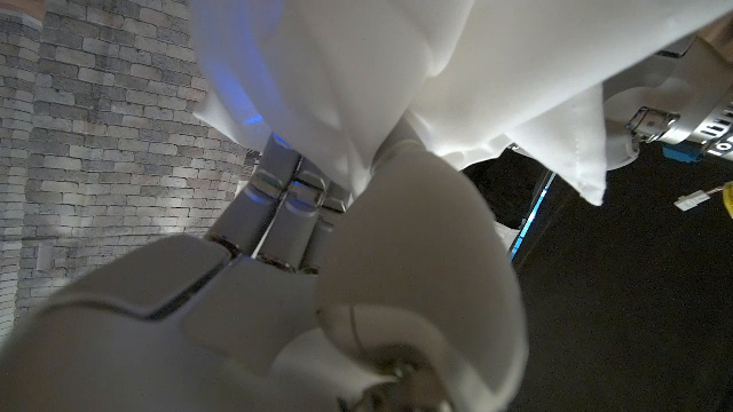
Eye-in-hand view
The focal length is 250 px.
Taking point (649, 123) as the reference, point (184, 120) is farther away by 20.3 cm.
The estimated depth of point (308, 173) from the camera is 10.8 cm.
From where the picture was taken, point (592, 356) is about 131.5 cm away.
In this image, the depth of point (183, 45) is roughly 38.7 cm.
The z-distance from the camera to point (566, 282) is 141.5 cm.
Point (556, 323) is at a depth of 140.8 cm.
